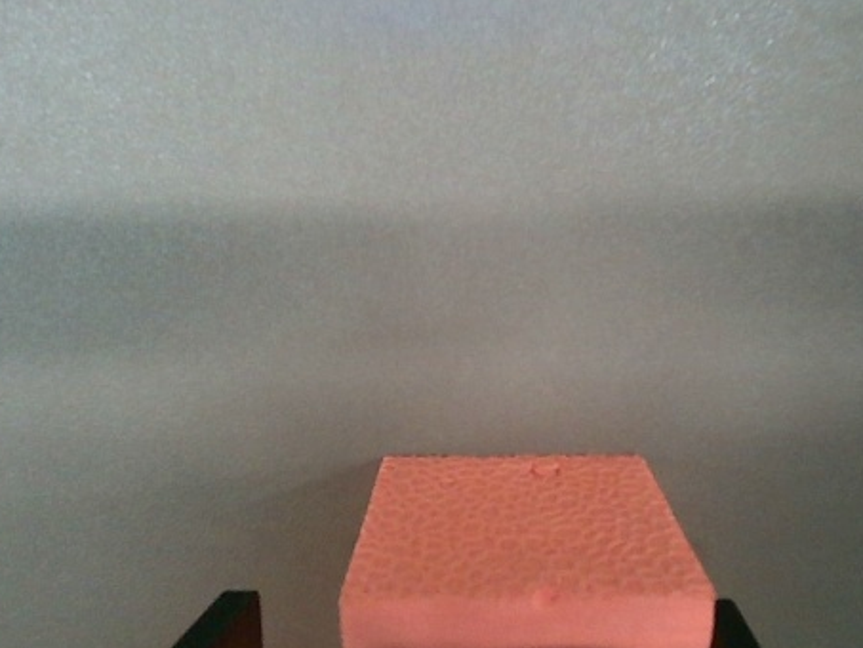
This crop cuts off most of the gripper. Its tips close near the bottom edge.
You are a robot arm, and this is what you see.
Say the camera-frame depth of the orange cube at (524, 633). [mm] 115 millimetres
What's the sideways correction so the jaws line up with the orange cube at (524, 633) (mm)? right: 10 millimetres
